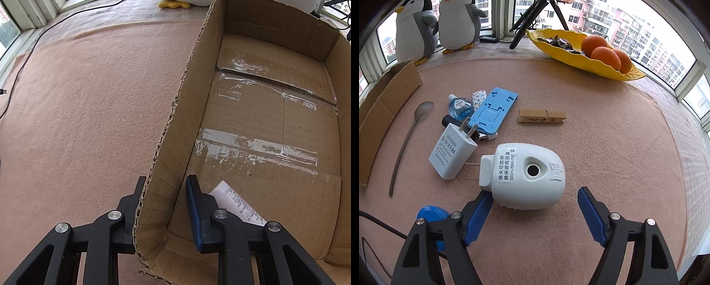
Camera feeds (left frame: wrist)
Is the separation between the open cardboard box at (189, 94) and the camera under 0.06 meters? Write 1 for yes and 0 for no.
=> 0
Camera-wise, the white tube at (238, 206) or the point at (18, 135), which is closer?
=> white tube at (238, 206)
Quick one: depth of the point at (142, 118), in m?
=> 0.163
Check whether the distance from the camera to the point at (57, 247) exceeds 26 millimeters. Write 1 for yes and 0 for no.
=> 1
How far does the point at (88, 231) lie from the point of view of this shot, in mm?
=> 70
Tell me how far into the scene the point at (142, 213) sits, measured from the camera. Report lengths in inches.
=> 2.9
